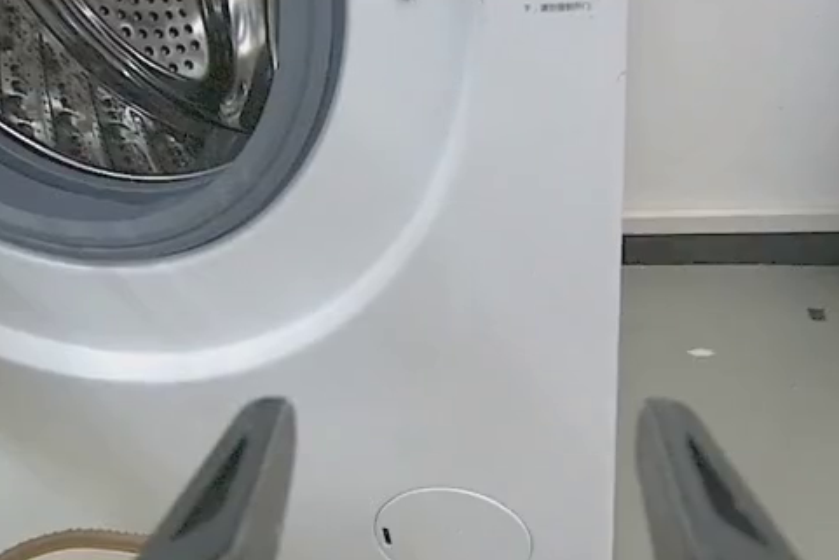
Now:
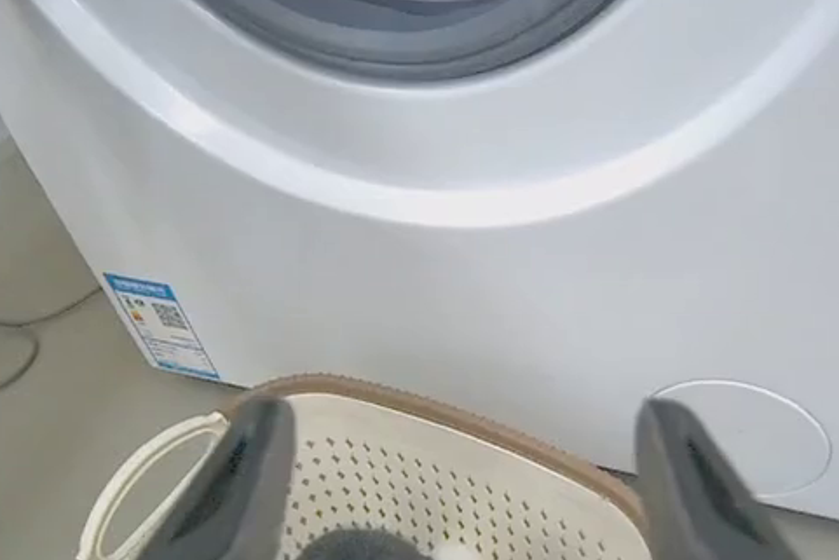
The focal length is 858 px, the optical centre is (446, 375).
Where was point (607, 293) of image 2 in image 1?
[324, 424]
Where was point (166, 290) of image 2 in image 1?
out of view
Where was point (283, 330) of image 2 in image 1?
[38, 493]
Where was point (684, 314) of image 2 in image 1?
[389, 435]
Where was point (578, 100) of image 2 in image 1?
[270, 267]
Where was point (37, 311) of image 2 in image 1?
out of view
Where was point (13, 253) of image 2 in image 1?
out of view
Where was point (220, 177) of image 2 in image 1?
out of view
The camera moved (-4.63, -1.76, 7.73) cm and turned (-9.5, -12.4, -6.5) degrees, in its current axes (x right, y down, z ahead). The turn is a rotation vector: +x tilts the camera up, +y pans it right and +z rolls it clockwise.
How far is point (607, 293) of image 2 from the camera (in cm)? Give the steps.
In image 1: (324, 424)
Lens distortion: small
With the camera's turn undone = (324, 424) rotated by (9.5, 12.4, 6.5) degrees = (514, 278)
Shift in x = 514 − 607 = -93 px
Pixels from centre = 514 − 446 = 68 px
Depth = (focal length × move right − pixels from centre × move ahead) ÷ shift = (858 × (-4.63) − 68 × 7.73) ÷ (-93) = (-3972.54 − 525.64) ÷ (-93) = -4498.18 ÷ (-93) = 48.4 cm
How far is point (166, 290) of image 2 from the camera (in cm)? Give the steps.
In image 1: out of view, so can't triangulate
Depth by eye ≈ 64.9 cm
